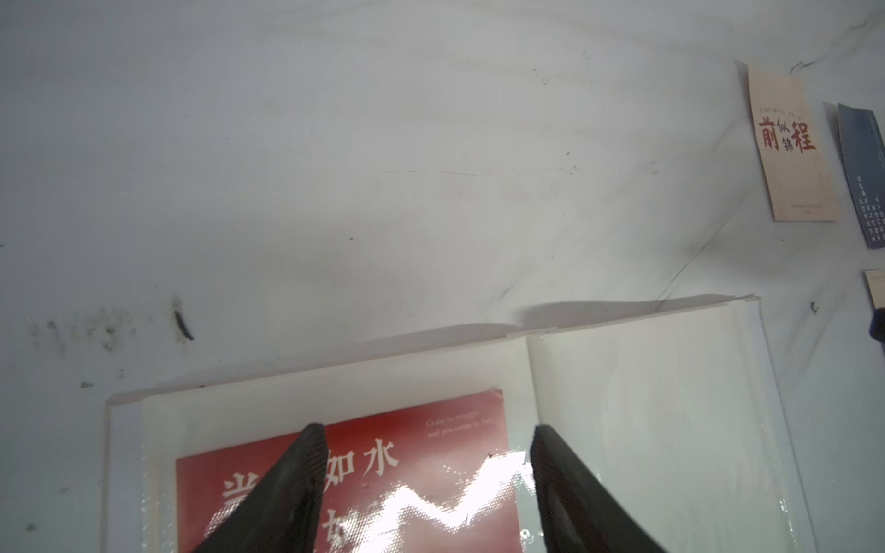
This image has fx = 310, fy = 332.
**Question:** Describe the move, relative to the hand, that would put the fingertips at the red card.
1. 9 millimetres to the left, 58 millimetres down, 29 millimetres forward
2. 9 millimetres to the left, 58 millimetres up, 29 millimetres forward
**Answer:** 1

